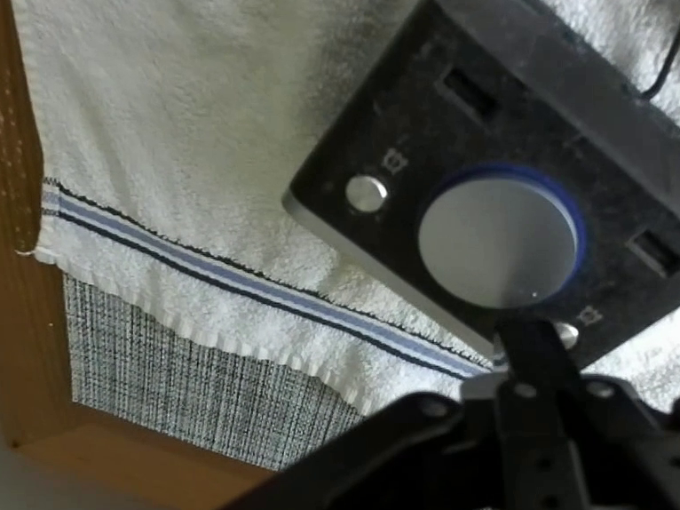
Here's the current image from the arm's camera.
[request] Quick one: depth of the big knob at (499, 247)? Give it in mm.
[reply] About 159 millimeters from the camera.
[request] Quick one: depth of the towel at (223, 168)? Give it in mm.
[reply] About 242 millimeters from the camera.
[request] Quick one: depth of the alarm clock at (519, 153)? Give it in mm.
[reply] About 147 millimeters from the camera.
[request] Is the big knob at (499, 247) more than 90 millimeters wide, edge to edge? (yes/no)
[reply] no
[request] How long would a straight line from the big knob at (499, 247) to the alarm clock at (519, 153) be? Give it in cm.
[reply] Best guess: 2.4 centimeters.
